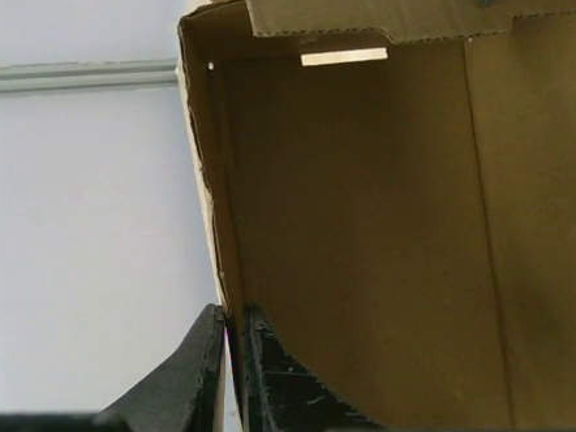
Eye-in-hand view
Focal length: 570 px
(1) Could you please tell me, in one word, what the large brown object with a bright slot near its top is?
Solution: Box
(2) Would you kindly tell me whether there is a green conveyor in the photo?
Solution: No, there isn't one.
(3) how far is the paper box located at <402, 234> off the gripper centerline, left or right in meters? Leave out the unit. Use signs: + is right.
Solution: 0.057
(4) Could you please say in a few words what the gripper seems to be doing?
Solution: Gripping the edge of a cardboard box
